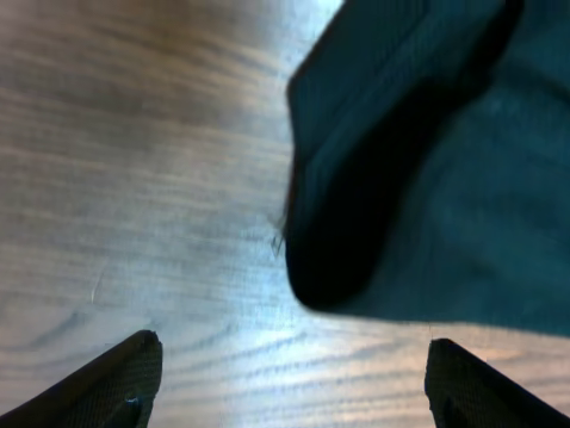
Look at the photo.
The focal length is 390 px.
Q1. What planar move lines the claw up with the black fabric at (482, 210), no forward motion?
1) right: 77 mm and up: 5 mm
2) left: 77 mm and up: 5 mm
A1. 1

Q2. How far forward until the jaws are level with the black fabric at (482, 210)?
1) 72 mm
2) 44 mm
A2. 1

